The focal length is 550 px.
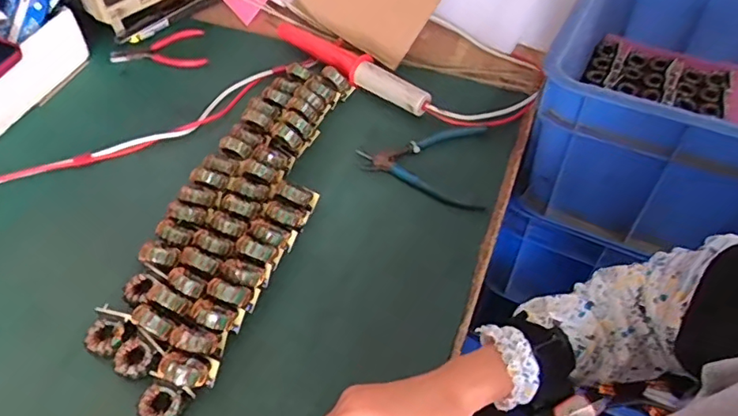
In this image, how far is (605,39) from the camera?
0.833 m

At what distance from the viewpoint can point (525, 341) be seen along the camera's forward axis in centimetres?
39.2

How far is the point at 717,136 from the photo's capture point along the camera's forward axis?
47.6 cm

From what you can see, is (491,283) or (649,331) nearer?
(649,331)

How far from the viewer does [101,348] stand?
456mm

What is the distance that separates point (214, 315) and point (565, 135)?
0.381 m

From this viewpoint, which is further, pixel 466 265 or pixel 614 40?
pixel 614 40

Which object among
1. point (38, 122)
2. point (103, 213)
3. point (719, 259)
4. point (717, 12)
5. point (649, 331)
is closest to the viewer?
point (719, 259)

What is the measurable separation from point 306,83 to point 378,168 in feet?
0.478

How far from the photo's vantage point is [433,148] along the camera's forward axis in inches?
24.72

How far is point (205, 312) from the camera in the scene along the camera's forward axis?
0.456 metres

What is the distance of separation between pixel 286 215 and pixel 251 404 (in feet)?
0.580

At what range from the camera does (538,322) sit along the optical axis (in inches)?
16.48

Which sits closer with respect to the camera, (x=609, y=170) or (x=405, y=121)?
(x=609, y=170)

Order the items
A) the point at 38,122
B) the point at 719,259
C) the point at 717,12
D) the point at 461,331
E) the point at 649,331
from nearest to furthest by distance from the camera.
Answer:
the point at 719,259
the point at 649,331
the point at 461,331
the point at 38,122
the point at 717,12

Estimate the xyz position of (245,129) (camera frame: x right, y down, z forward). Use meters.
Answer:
(-0.136, -0.086, 0.604)

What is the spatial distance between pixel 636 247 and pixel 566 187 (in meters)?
0.100

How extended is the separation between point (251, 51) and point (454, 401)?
56.4 centimetres

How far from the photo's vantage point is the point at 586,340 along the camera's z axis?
0.409 metres

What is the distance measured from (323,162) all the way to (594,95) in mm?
283

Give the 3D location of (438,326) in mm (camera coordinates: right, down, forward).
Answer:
(61, 105, 489)

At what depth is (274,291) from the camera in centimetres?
50.7

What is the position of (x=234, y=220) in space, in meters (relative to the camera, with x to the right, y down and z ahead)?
(-0.130, 0.012, 0.532)
